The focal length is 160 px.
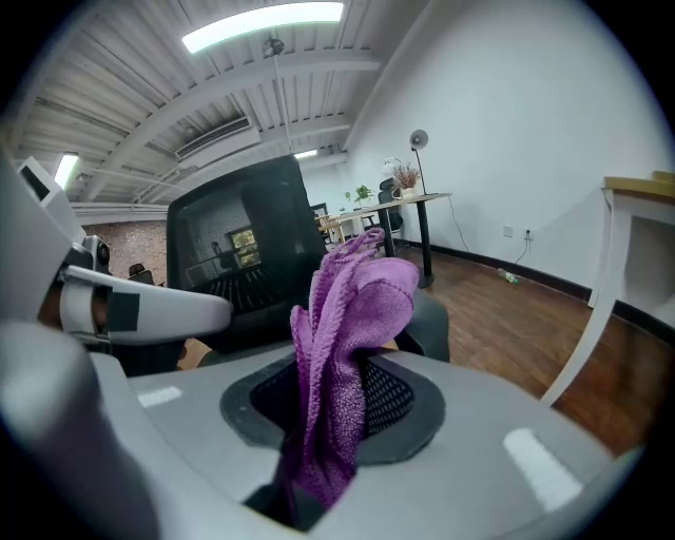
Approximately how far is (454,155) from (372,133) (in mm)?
1814

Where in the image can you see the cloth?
[344, 336]

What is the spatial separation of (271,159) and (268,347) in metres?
0.561

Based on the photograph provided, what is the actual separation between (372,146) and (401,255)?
215.4cm

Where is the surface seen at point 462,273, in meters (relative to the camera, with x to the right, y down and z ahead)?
(1.224, 0.072, 1.270)

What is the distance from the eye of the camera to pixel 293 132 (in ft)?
8.696

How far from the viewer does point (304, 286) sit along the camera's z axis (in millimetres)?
402

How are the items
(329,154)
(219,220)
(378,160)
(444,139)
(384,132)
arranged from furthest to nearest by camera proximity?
(329,154)
(378,160)
(384,132)
(444,139)
(219,220)

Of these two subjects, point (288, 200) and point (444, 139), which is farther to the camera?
point (444, 139)

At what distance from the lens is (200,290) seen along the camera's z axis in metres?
0.360

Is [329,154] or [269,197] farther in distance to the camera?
[329,154]

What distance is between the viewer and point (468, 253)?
1.446m

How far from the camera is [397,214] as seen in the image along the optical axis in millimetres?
2432

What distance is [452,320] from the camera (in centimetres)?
82.0

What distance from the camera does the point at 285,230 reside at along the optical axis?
39.9 centimetres

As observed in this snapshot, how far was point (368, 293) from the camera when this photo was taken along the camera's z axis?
0.269ft

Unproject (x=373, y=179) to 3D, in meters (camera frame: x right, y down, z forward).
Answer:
(0.841, -1.797, 3.028)

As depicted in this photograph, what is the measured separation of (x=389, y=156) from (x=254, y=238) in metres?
2.753
